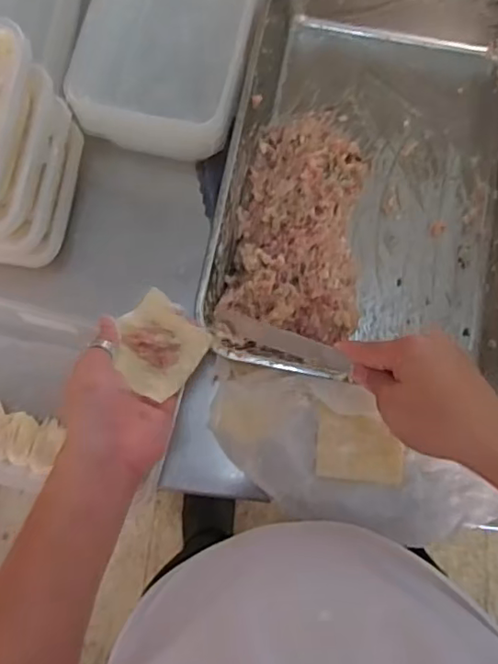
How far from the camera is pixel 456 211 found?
0.663 metres

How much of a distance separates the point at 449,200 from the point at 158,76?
379mm

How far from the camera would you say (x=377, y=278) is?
0.653m

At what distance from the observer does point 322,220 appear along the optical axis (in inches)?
23.73

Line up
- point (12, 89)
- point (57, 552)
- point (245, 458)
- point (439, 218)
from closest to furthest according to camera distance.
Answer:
point (57, 552) < point (12, 89) < point (245, 458) < point (439, 218)

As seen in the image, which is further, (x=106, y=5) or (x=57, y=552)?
(x=106, y=5)

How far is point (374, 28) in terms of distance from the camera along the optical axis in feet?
2.284

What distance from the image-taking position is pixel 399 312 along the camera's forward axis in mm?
647

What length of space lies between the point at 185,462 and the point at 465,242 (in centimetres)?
40.8

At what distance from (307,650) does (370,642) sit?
3.6cm

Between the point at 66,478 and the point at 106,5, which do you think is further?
the point at 106,5

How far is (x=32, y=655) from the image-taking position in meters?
0.389

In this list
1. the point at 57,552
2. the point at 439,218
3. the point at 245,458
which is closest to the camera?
the point at 57,552

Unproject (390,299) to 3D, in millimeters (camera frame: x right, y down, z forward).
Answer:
(163, -38, 647)

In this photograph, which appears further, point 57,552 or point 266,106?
point 266,106

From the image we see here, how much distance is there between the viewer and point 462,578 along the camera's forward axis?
4.981ft

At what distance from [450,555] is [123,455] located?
53.76 inches

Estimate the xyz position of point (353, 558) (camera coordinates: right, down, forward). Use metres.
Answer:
(0.076, 0.163, 0.426)

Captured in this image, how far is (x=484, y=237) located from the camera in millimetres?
653

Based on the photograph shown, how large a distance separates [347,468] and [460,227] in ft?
1.017

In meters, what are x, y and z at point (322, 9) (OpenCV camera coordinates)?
(0.095, -0.415, 0.690)

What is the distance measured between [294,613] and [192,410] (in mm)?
290

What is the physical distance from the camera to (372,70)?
69.0 cm
